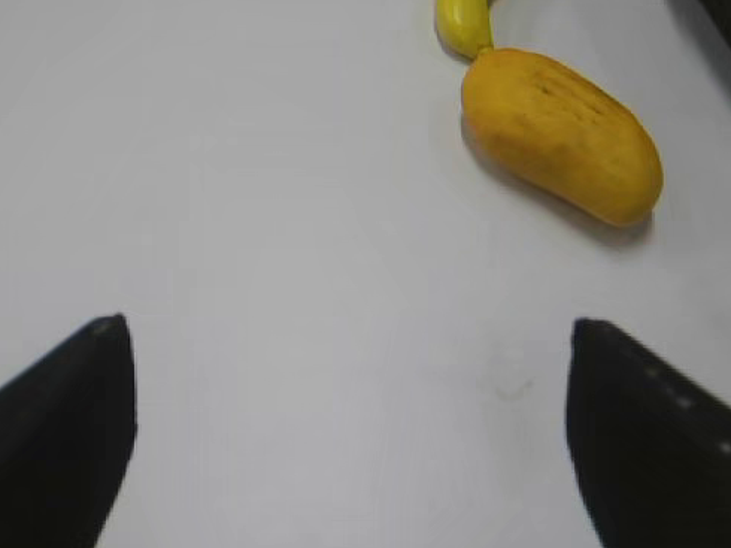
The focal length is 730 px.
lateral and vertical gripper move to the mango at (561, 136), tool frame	10 centimetres right; 3 centimetres down.
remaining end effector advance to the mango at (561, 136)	24 centimetres.
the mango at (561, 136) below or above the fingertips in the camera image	Above.
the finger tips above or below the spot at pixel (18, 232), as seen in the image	Below.
